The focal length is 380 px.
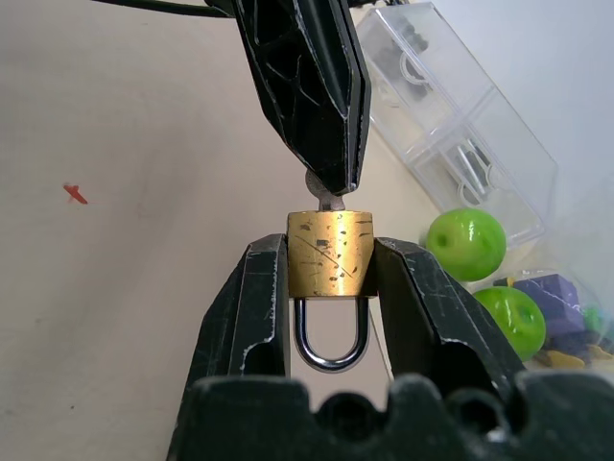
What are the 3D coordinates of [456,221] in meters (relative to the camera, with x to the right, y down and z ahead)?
(0.151, -0.008, 0.376)

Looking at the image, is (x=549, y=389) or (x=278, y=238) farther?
(x=278, y=238)

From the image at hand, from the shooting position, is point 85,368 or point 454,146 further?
point 454,146

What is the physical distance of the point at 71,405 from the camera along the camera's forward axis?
170 mm

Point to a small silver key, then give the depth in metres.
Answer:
[313, 182], 0.116 metres

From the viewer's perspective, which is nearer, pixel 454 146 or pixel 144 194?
pixel 144 194

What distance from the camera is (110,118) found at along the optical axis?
0.251 meters

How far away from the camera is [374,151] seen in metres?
0.442

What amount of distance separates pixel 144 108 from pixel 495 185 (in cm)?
36.5

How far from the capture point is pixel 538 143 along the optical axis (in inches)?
21.01

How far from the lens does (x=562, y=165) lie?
55.1 cm

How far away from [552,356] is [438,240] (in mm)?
189

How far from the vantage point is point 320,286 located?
9.5 centimetres

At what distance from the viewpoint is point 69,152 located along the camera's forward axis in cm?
22.4

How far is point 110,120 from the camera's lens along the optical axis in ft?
0.822

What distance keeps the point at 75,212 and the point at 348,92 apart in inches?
7.10

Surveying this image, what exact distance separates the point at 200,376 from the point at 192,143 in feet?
0.811

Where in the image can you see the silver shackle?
[331,337]

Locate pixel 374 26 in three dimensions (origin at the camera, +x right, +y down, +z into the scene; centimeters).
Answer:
(7.8, -22.3, 41.5)
